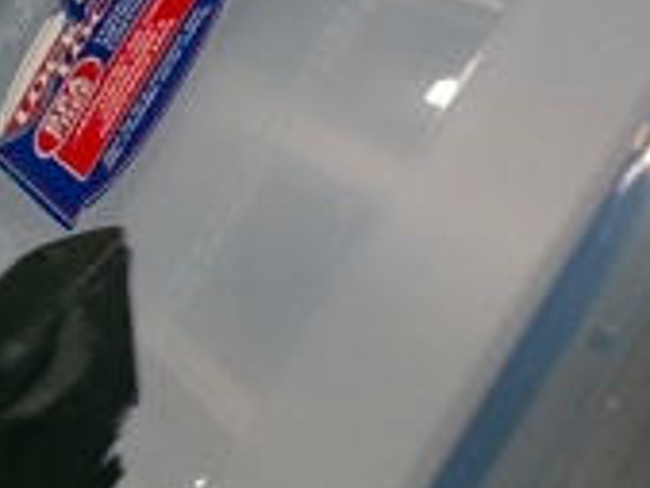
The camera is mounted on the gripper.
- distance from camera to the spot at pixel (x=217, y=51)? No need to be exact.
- 5in or so.
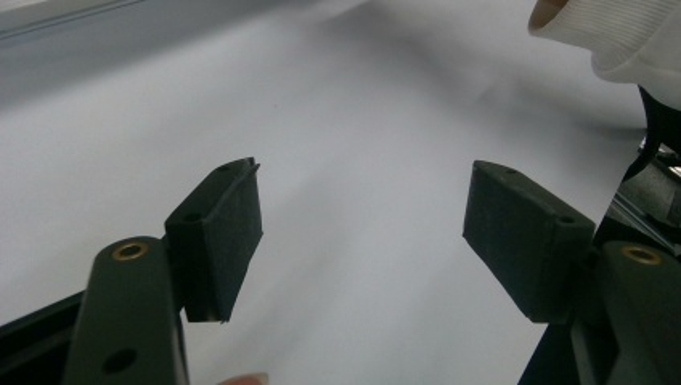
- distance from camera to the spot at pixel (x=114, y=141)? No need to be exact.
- 7in or so.
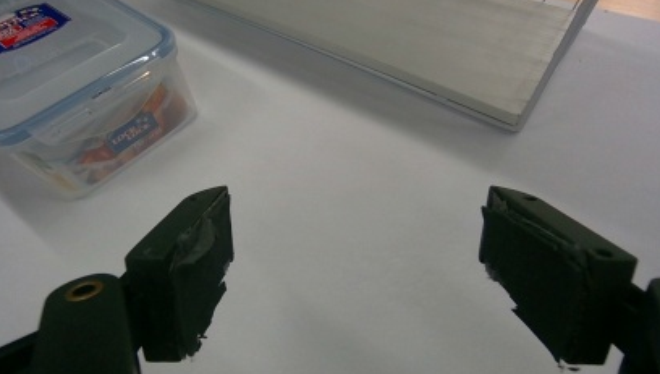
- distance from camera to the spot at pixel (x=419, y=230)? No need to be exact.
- 8in or so.
